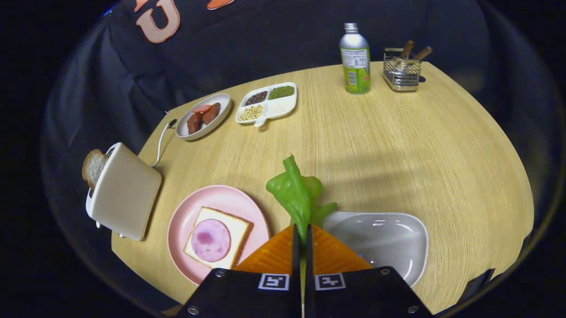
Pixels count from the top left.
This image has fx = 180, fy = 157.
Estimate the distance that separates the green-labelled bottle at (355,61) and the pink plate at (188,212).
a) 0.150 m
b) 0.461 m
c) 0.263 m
b)
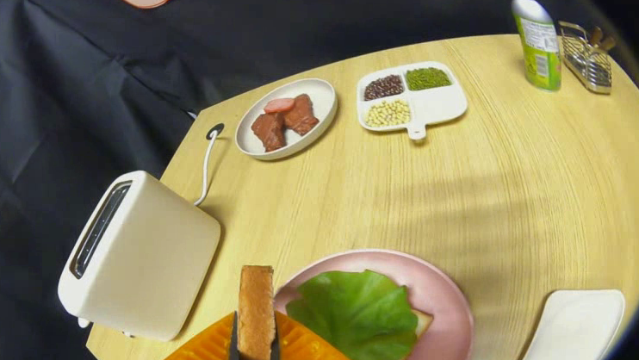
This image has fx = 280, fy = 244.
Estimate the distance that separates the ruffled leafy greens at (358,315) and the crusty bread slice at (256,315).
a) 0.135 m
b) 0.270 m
a)
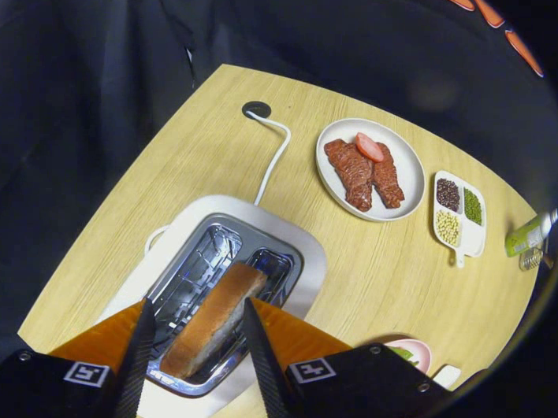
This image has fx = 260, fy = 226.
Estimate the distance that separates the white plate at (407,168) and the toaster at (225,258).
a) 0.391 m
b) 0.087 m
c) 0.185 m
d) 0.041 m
a)
